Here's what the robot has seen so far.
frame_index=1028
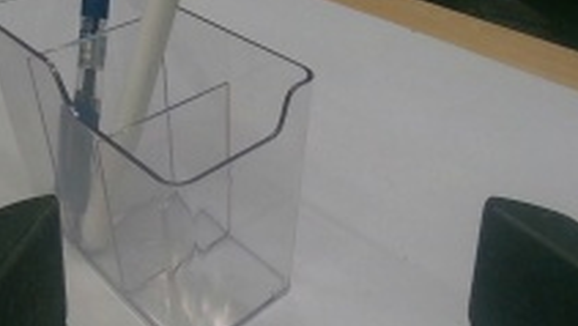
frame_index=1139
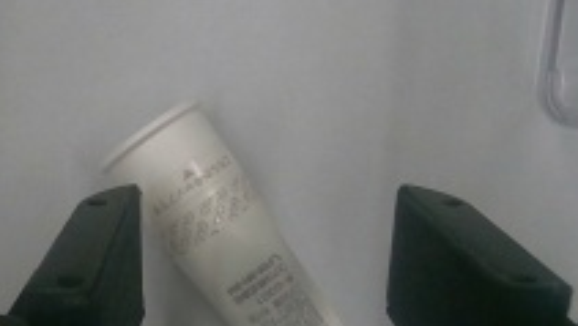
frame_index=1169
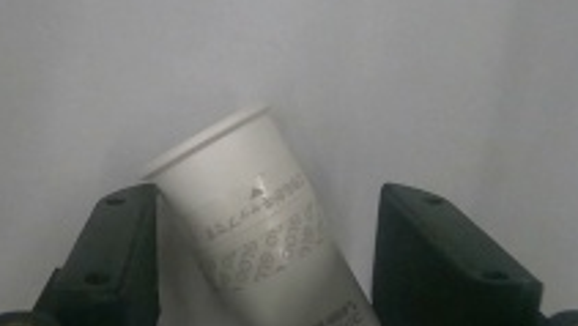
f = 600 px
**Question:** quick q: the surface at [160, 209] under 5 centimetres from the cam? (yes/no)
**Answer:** No.

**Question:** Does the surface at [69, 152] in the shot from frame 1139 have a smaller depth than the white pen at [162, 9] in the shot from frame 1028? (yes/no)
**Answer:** Yes.

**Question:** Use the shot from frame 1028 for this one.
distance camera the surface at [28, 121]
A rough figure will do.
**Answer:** 23 centimetres.

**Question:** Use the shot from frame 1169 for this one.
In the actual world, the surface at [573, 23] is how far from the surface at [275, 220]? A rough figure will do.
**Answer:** 8 centimetres.

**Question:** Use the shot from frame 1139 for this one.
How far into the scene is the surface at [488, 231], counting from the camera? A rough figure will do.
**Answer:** 9 centimetres.

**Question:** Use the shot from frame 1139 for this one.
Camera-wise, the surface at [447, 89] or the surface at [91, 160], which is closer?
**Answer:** The surface at [91, 160].

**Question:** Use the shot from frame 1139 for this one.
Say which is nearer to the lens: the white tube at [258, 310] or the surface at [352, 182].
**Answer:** The white tube at [258, 310].

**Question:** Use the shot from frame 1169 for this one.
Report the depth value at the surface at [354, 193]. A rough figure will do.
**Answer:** 12 centimetres.

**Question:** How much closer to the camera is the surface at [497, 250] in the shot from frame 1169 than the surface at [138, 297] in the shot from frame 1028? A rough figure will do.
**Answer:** 15 centimetres.

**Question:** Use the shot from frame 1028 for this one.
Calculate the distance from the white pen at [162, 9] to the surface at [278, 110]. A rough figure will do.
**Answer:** 6 centimetres.

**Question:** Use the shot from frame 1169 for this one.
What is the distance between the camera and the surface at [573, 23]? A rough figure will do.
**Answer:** 14 centimetres.

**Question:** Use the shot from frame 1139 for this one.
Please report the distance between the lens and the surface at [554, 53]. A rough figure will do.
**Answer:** 17 centimetres.

